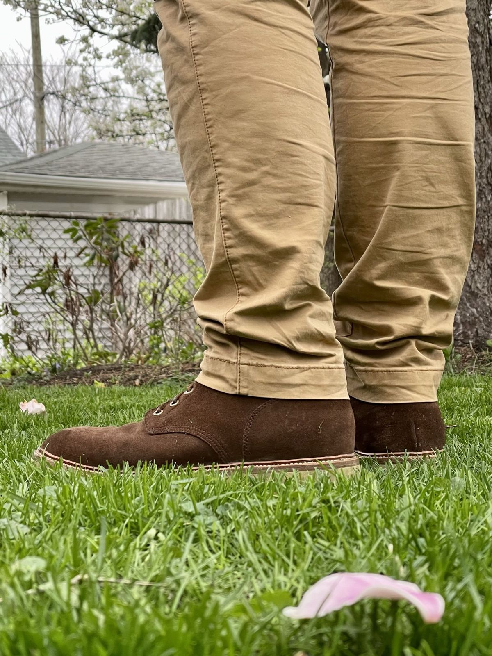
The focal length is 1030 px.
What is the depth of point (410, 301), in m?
1.005
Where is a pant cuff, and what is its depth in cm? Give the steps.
Position in the image: (273, 380)
Edges: (199, 374), (346, 386)
Apparent size = sqrt((346 - 199)^2 + (386 - 374)^2) = 147 px
Real size: about 13.0 cm
Depth = focal length * real size / apparent size = 1030 * 13.0 / 147 = 91.1 cm
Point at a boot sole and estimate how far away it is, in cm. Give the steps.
Position in the image: (256, 467)
Edges: (33, 456), (358, 464)
Apparent size = sqrt((358 - 33)^2 + (464 - 456)^2) = 325 px
Real size: about 29.1 cm
Depth = focal length * real size / apparent size = 1030 * 29.1 / 325 = 92.2 cm
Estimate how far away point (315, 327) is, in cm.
90.9
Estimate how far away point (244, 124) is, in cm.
88.7
